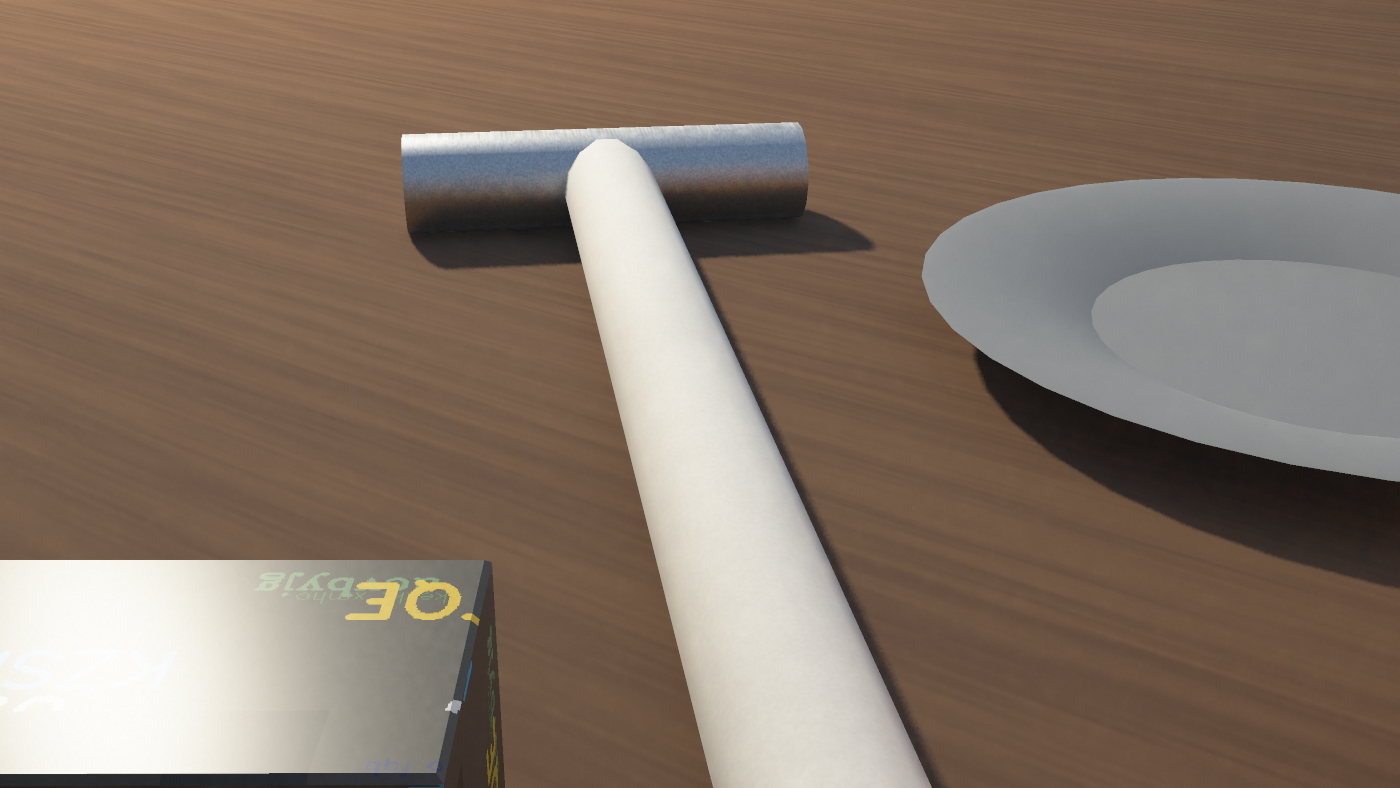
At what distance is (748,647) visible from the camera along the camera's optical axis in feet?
0.605

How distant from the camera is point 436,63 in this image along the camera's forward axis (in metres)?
0.604

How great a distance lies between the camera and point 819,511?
265 millimetres

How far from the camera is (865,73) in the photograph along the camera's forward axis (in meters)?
0.594

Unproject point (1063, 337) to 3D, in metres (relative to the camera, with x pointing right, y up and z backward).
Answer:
(0.078, 0.012, -0.315)

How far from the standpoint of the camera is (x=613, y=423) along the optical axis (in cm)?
29.7

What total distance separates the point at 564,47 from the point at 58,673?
0.511 meters

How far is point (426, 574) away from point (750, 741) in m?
0.043

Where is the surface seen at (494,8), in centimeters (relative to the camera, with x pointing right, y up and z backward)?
(-10.1, 18.9, -71.8)

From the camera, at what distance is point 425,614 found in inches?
6.61

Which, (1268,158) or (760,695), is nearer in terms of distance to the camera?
(760,695)

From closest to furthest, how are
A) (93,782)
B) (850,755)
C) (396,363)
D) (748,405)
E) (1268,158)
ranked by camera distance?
(93,782) → (850,755) → (748,405) → (396,363) → (1268,158)

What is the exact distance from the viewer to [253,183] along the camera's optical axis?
447 millimetres

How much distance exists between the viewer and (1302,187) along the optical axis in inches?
15.94

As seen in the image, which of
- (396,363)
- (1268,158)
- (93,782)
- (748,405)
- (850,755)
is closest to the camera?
(93,782)

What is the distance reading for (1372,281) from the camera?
1.199ft

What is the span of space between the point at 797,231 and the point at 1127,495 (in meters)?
0.161

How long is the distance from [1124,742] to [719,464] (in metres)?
0.071

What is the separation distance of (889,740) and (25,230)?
32.6cm

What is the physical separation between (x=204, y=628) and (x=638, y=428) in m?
0.101

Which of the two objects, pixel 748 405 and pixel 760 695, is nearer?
pixel 760 695

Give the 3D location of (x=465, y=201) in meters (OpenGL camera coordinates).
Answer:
(-0.063, 0.052, -0.393)
